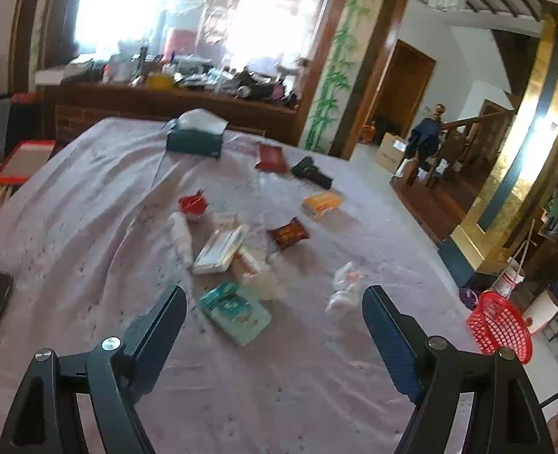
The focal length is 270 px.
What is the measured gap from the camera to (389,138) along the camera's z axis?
3455 mm

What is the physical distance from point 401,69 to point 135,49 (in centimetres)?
478.0

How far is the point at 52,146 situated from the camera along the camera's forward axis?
29.61 inches

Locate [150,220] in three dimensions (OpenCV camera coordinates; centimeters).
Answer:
(-21.5, -1.0, 41.0)

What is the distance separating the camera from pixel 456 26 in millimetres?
3044

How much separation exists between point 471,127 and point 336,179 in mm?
3301

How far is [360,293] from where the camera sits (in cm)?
41.0

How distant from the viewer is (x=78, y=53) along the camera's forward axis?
0.792m

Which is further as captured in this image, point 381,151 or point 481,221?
point 381,151

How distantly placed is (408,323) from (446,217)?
2.917 meters

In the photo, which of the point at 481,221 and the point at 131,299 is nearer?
the point at 131,299

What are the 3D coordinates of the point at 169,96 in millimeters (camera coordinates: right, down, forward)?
(-397, -469, 821)

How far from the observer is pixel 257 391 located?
249 mm

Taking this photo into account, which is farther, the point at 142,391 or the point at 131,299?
the point at 131,299

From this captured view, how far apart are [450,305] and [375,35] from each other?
1.086 metres

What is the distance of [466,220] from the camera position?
1873mm

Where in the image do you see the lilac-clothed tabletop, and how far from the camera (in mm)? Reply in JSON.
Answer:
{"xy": [74, 223], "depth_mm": 340}

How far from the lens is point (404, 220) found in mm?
2488
